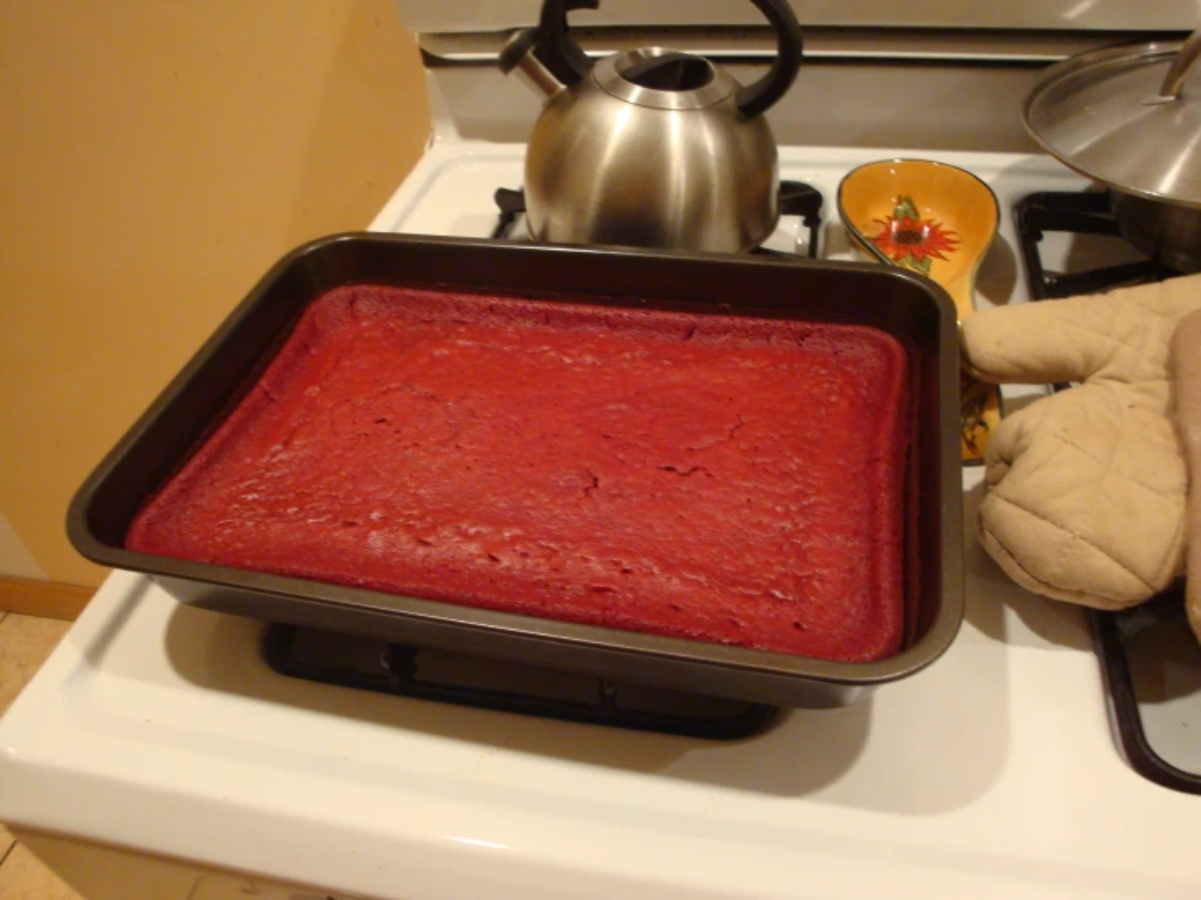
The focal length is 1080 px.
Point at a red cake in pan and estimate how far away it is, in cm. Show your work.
Position in the image: (569, 468)
Opposite edges: (199, 449), (901, 488)
Size in pixels = sqrt((901 - 199)^2 + (488 - 449)^2) = 703 px
Real size ≈ 30.4 cm
Distance = focal length * real size / size in pixels = 1080 * 30.4 / 703 = 46.7 cm
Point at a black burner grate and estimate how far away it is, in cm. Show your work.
Position in the image: (502, 684)
Opposite edges: (264, 645), (766, 723)
Size in pixels = sqrt((766 - 264)^2 + (723 - 645)^2) = 508 px
Real size ≈ 20.4 cm
Distance = focal length * real size / size in pixels = 1080 * 20.4 / 508 = 43.4 cm
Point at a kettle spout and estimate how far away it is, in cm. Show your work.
Position in the image: (528, 64)
Opposite edges: (511, 38), (551, 96)
Size in pixels = sqrt((551 - 511)^2 + (96 - 38)^2) = 70 px
Real size ≈ 3.6 cm
Distance = focal length * real size / size in pixels = 1080 * 3.6 / 70 = 55.5 cm
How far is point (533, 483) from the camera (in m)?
0.46
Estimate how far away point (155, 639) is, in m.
0.46
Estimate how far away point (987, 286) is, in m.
0.59
